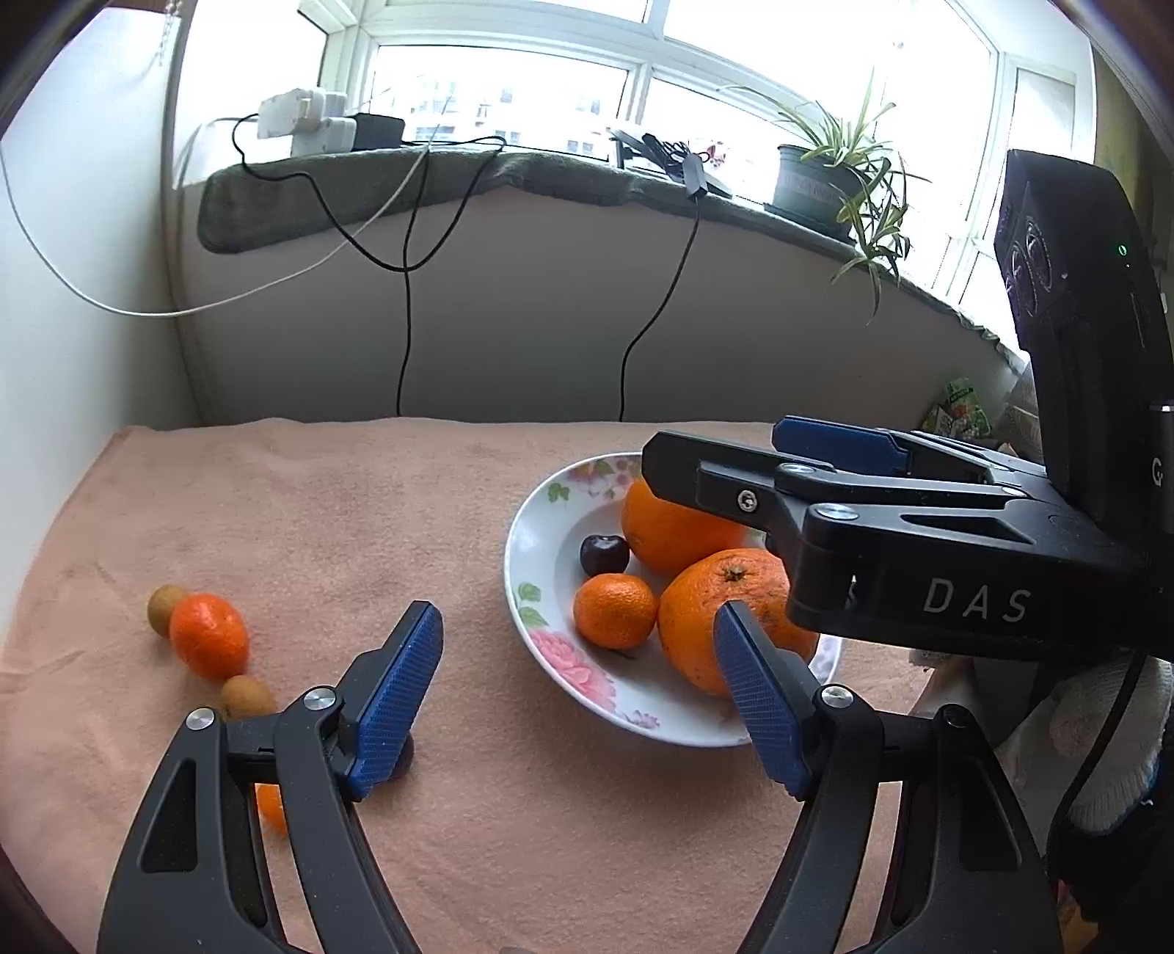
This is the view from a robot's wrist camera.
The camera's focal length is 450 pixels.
If a function returns true when its first argument is farther from the camera, does `check(the potted plant, the small orange at 613,604)` return true?
yes
Would a leftward swipe starting at the potted plant, as seen by the camera, head toward the small orange at 613,604?
yes
Which of the small orange at 613,604 or the potted plant could the wrist camera touch with a shorter straight move?
the small orange
Scrolling through this picture from its lower end, which of the small orange at 613,604 or the potted plant do you come across first?
the small orange
Bucketing x into two bins where bin 0 is the left half, which does the potted plant fall in, column 0 or column 1?
column 1
